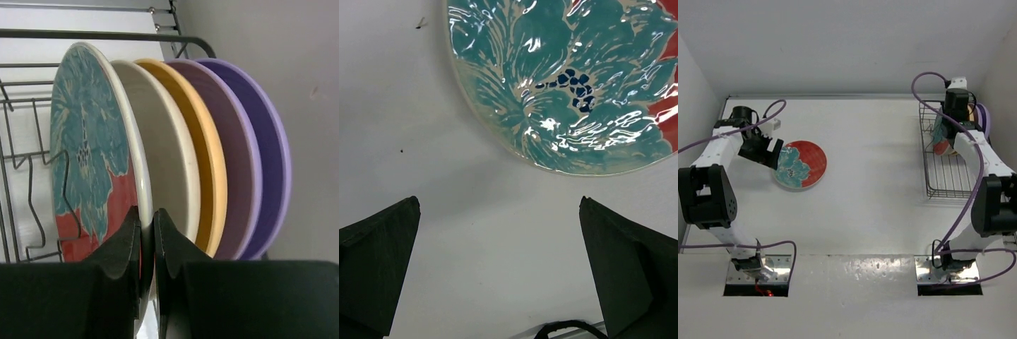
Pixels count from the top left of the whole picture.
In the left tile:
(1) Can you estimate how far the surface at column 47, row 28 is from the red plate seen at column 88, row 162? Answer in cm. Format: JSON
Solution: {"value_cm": 25.2}
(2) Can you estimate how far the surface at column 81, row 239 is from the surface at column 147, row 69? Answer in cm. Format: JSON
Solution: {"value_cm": 14.8}
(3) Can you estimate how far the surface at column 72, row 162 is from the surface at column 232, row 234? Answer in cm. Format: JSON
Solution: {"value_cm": 13.9}
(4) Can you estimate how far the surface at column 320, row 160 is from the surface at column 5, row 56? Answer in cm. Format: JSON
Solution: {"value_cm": 38.6}
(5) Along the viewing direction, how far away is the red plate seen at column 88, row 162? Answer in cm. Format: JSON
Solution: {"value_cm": 20.1}
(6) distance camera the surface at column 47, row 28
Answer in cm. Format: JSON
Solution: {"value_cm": 35.1}
